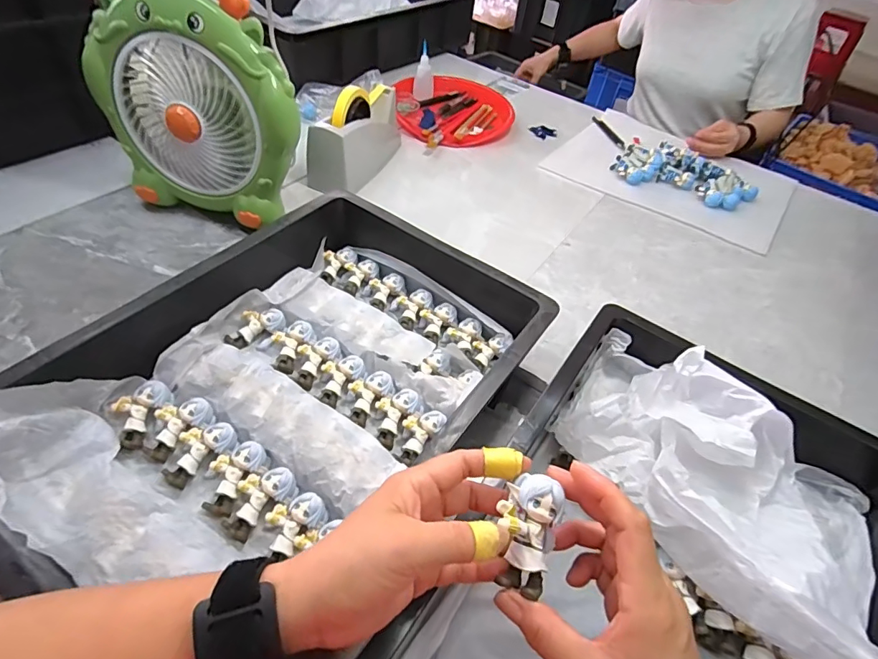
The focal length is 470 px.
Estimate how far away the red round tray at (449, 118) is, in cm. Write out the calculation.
Opposite edges: (396, 112), (515, 112)
Physical span ≈ 22.9 cm
Apparent span = 515 - 396 = 119 px
Distance from the camera = focal length · physical span / apparent span = 470 · 22.9 / 119 = 90.4 cm
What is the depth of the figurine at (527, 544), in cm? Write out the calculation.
Opposite edges: (540, 473), (508, 588)
Physical span ≈ 6.7 cm
Apparent span = √((540 - 508)² + (588 - 473)²) = 119 px
Distance from the camera = focal length · physical span / apparent span = 470 · 6.7 / 119 = 26.5 cm
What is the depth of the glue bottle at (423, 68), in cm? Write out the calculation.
Opposite edges: (423, 41), (422, 100)
Physical span ≈ 11.8 cm
Apparent span = √((423 - 422)² + (100 - 41)²) = 59 px
Distance from the camera = focal length · physical span / apparent span = 470 · 11.8 / 59 = 94.0 cm
